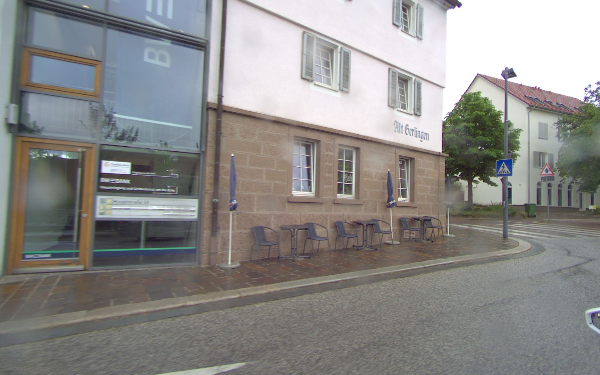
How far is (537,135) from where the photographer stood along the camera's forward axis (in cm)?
3293

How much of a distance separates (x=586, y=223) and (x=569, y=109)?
25.7 meters

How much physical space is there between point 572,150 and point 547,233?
8.95 metres

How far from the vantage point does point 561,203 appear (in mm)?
33940

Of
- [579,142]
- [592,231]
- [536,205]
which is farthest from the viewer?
[536,205]

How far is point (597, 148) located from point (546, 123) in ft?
65.7

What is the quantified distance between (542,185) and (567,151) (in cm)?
1648

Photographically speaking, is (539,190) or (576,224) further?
(539,190)

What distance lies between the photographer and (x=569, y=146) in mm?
17400

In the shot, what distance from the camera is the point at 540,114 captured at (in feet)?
108

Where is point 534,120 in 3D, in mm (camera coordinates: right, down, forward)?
(24591, -7049, 32561)

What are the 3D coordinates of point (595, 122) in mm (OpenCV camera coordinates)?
(14981, -3296, 15706)

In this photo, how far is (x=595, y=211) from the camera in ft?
83.9

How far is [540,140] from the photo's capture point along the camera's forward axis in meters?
32.8

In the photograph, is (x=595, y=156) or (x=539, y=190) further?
(x=539, y=190)

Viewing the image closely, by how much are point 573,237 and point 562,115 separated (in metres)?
23.6

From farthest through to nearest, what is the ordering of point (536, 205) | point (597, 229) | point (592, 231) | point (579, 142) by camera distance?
point (536, 205) > point (579, 142) > point (597, 229) > point (592, 231)

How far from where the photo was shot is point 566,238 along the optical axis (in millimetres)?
10920

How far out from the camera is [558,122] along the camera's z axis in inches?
1104

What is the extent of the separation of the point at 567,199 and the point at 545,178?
4.66 metres

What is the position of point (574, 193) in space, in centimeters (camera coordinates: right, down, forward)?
(3085, 41, 3488)

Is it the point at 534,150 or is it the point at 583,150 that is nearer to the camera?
the point at 583,150

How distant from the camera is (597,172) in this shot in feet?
54.4
